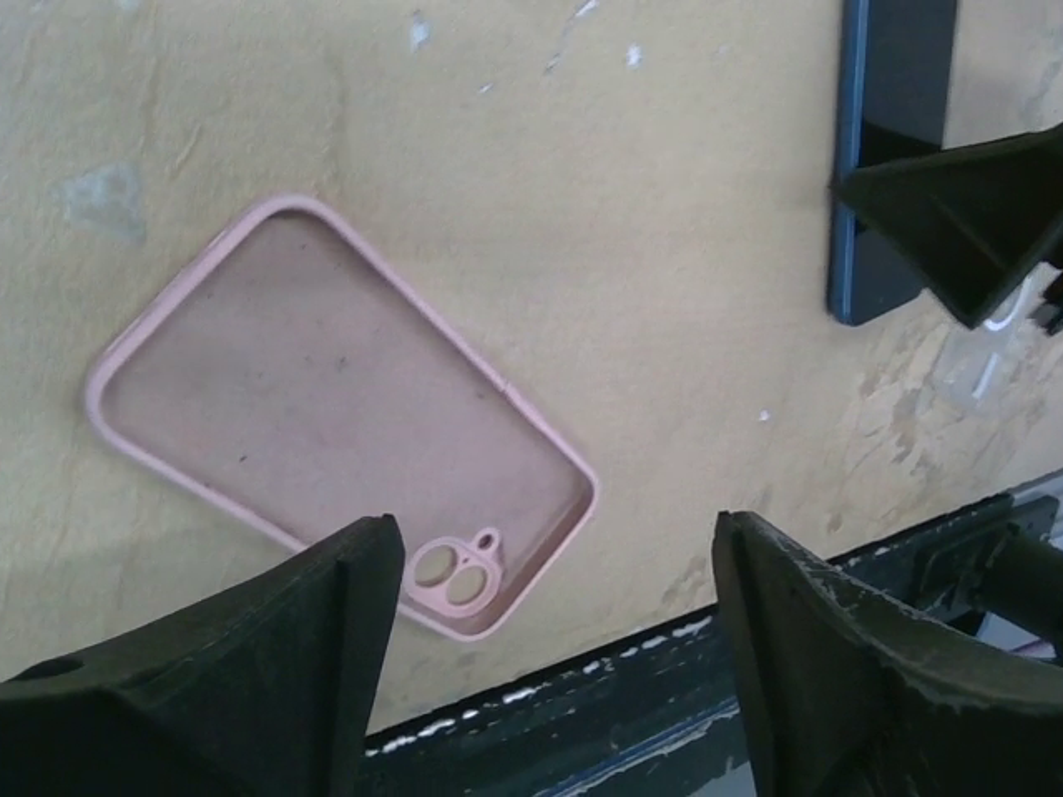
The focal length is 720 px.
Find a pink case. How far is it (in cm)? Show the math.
Pixel: (289, 389)
Opposite edges: (261, 531), (453, 330)
Apparent size = √((453 - 261)² + (531 - 330)²) = 278 px
Physical size ≈ 7.9 cm
Depth = focal length · physical size / apparent size = 720 · 7.9 / 278 = 20.5 cm
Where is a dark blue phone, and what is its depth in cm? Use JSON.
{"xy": [896, 32], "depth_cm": 28.0}
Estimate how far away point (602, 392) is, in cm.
26.0
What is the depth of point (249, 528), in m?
0.200
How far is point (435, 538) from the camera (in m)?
0.238
